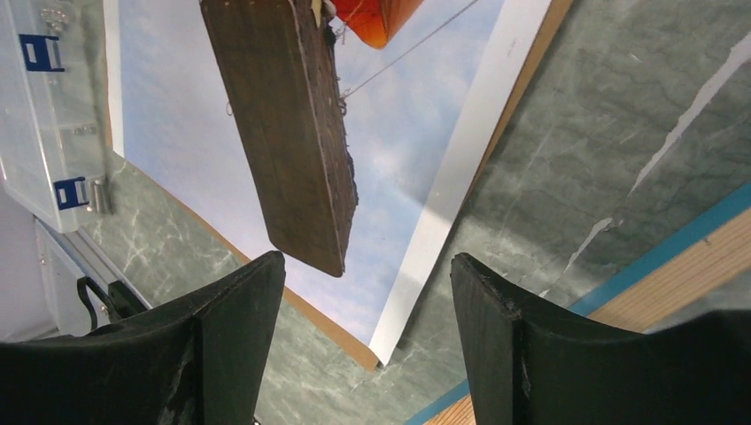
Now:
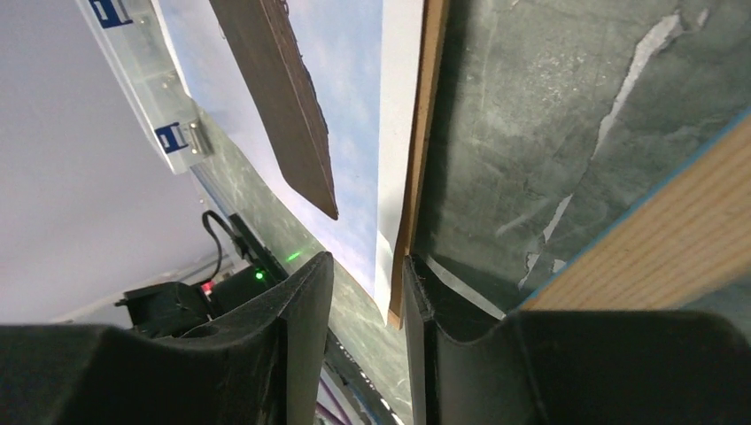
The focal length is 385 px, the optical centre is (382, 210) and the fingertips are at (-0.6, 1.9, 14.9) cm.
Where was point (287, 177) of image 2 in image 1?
[278, 243]
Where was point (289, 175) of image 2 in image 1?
[282, 241]
